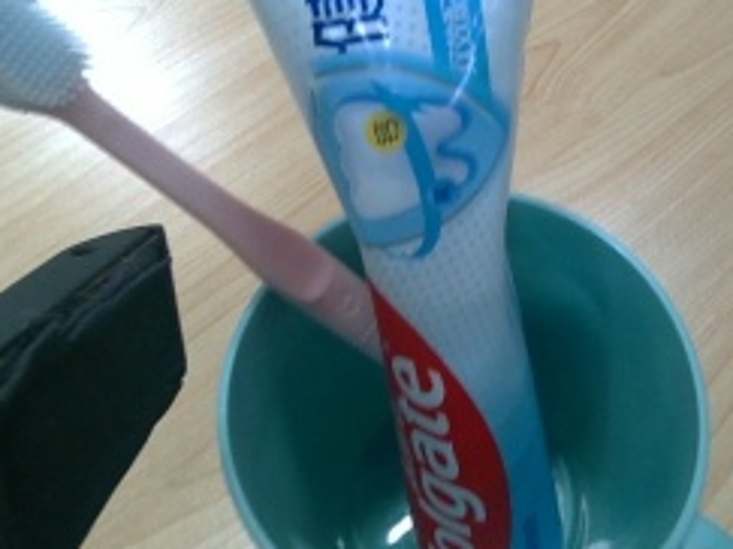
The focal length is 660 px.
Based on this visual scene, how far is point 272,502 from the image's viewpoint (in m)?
0.13

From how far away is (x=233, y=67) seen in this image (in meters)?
0.32

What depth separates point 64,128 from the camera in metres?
0.31

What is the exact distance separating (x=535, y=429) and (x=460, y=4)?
0.08 metres

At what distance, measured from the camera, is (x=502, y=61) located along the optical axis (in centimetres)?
9.1

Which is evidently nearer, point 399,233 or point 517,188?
point 399,233

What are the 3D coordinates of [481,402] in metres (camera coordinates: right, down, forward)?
(0.020, 0.022, 0.112)

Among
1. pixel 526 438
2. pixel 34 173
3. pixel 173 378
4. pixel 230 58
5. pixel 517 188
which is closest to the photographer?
pixel 173 378

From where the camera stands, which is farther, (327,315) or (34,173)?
(34,173)

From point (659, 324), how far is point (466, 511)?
0.05 meters

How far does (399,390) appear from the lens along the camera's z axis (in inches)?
4.55

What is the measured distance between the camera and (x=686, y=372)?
11.2cm

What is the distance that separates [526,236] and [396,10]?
6.8 cm

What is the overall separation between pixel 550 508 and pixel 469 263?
0.06m

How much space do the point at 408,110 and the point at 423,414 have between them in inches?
2.10

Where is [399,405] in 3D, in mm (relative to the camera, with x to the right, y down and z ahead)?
(6, 24, 118)

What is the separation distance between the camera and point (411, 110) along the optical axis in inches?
3.60

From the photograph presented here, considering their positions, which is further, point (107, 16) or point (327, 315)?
point (107, 16)

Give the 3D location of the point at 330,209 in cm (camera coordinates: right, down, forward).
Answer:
(-1.4, -2.6, 26.8)

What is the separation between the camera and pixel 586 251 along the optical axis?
0.13m

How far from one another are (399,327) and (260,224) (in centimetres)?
3.2

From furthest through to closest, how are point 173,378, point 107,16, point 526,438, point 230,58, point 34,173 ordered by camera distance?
point 107,16 > point 230,58 > point 34,173 > point 526,438 > point 173,378

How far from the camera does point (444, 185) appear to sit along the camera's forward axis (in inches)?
3.76
